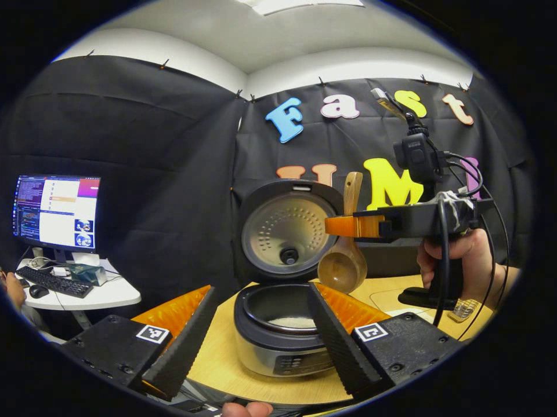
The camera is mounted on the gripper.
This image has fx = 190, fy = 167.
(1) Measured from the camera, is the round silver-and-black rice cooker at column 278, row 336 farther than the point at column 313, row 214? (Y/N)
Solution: N.
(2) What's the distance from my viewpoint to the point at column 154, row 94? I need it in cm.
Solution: Somewhere near 58.0 cm.
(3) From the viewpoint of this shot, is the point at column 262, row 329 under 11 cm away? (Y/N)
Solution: N.
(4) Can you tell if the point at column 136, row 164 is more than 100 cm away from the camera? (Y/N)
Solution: N.
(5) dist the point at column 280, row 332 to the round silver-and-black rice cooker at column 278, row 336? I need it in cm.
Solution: About 0.8 cm apart.
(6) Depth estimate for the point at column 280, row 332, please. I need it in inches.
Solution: Approximately 7.6 in.
